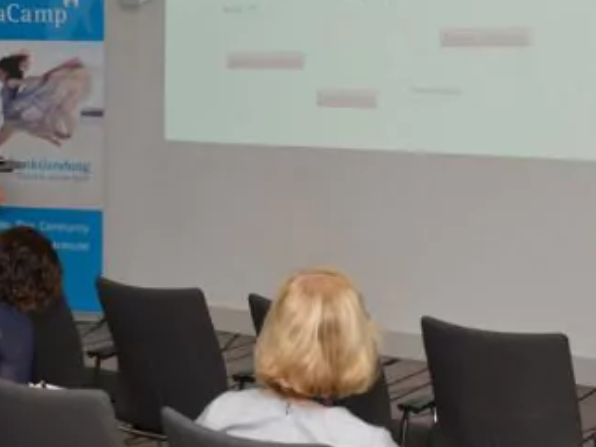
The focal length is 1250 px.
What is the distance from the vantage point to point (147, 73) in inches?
296

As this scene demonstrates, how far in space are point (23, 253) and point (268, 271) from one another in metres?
3.79

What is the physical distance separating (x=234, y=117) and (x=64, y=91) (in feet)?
3.98

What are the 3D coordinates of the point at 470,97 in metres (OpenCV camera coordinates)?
(0.90, -0.66, 6.47)

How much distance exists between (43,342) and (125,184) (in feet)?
11.5

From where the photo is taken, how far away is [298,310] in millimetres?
2498

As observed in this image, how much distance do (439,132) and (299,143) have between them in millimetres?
859

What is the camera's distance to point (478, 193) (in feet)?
21.4

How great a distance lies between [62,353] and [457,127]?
2952 millimetres

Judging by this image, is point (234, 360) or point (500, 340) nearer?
point (500, 340)

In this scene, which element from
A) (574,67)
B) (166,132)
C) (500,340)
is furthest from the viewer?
(166,132)

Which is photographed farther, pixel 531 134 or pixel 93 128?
pixel 93 128

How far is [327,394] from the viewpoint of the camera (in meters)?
2.50

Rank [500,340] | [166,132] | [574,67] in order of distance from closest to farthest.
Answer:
[500,340], [574,67], [166,132]

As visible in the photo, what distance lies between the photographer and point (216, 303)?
24.3ft

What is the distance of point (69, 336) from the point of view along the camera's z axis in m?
4.27

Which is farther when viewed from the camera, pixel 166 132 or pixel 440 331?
pixel 166 132

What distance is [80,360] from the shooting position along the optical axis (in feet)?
14.3

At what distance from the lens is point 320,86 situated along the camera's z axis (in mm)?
6913

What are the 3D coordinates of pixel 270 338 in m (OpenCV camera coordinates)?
(-0.06, 0.23, 2.51)

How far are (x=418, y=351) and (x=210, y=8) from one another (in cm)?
231

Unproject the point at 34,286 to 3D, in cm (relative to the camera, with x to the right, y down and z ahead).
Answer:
(-73, 17, 348)

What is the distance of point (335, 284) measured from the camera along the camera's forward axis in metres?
2.55
